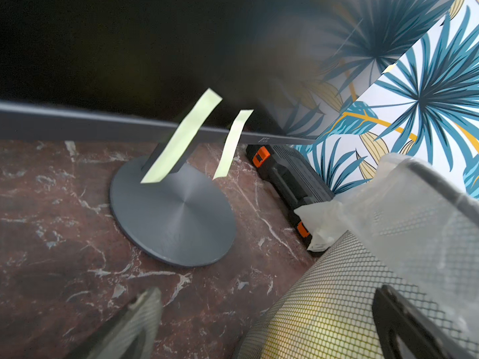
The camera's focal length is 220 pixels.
How far back from the lens is the pale yellow sticky note @ (186, 131)?
A) 32 cm
B) 67 cm
C) 7 cm
D) 15 cm
Answer:
D) 15 cm
In the image from the wrist camera, what shift lines the gripper up on the pale yellow sticky note @ (186, 131)?
A) 6 cm to the left, 4 cm down
B) 6 cm to the left, 4 cm up
C) 6 cm to the right, 4 cm up
D) 6 cm to the right, 4 cm down
Answer:
B) 6 cm to the left, 4 cm up
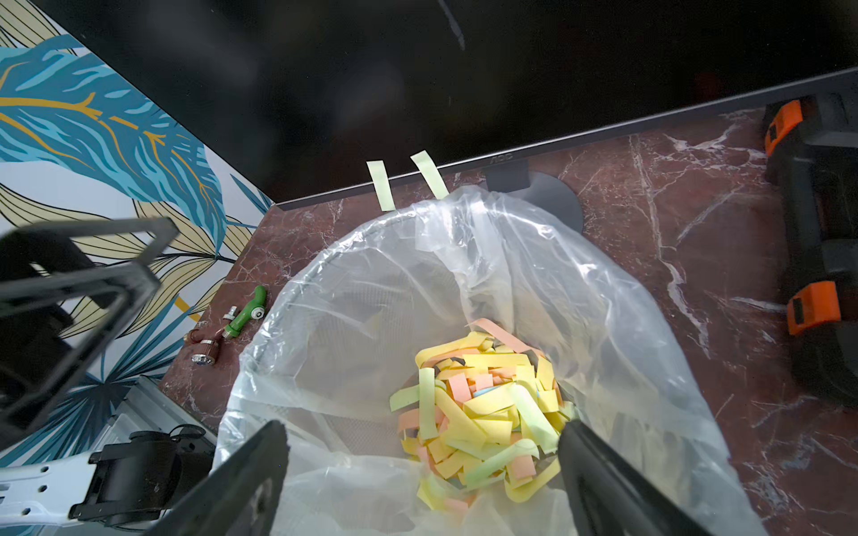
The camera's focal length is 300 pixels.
How far back from the lens is the pale yellow sticky note @ (421, 159)?
A) 49 cm
B) 34 cm
Answer:
B) 34 cm
In the image from the wrist camera, what shift lines the gripper up on the pale yellow sticky note @ (421, 159)?
A) 0 cm to the left, 3 cm down
B) 0 cm to the left, 3 cm up
Answer:
B) 0 cm to the left, 3 cm up
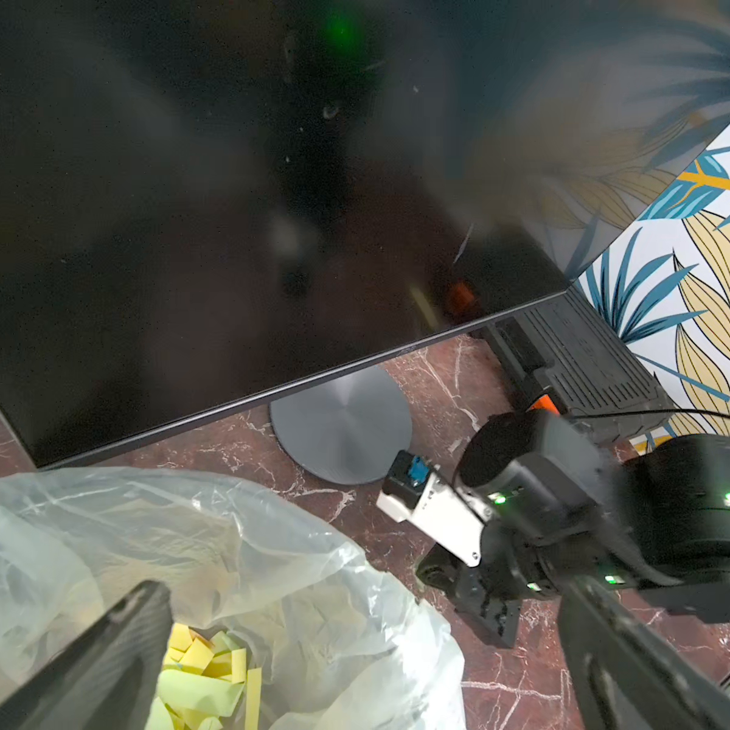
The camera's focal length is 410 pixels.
How far back from the lens is the pale green sticky note @ (201, 693)?
A) 14 cm
B) 64 cm
C) 30 cm
Answer:
C) 30 cm
In the image from the wrist camera, what shift lines the gripper up on the pale green sticky note @ (201, 693)?
A) 12 cm to the left, 25 cm down
B) 12 cm to the left, 25 cm up
C) 12 cm to the right, 25 cm down
D) 12 cm to the right, 25 cm up
Answer:
A) 12 cm to the left, 25 cm down
